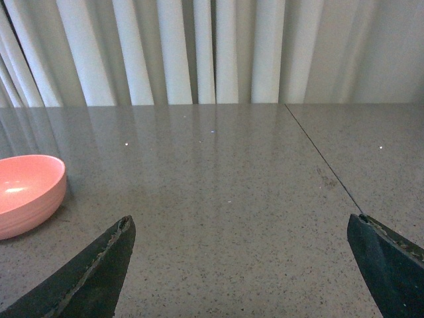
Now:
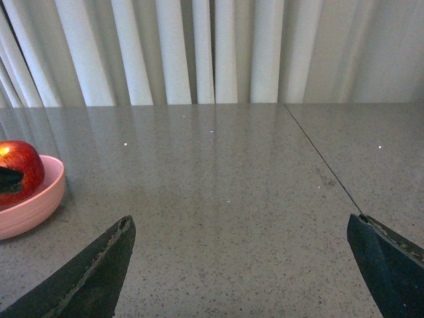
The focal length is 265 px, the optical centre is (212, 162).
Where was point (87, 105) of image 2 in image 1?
[88, 104]
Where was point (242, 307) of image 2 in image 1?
[244, 307]
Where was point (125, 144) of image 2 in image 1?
[126, 144]
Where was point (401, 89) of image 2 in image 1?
[402, 90]
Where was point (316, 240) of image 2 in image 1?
[317, 241]
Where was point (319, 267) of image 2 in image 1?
[320, 267]
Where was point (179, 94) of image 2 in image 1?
[180, 94]
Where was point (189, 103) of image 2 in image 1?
[190, 103]
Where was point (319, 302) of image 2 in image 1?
[320, 302]
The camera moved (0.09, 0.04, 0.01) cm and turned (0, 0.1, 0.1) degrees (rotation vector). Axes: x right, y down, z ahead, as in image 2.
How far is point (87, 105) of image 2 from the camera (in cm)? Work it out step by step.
In image 1: (88, 104)
Lens distortion: small
With the camera's turn undone = (88, 104) rotated by (0, -0.1, -0.1) degrees = (87, 104)
Parallax in y = 104 - 105 = -1 px, too small to triangulate
Estimated depth ~ 73.5 cm
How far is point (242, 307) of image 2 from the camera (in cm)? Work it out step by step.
In image 1: (244, 307)
Lens distortion: small
With the camera's turn undone = (244, 307) rotated by (0, -0.1, -0.1) degrees = (244, 307)
Parallax in x = 244 - 242 = 2 px, too small to triangulate
Estimated depth ~ 23.2 cm
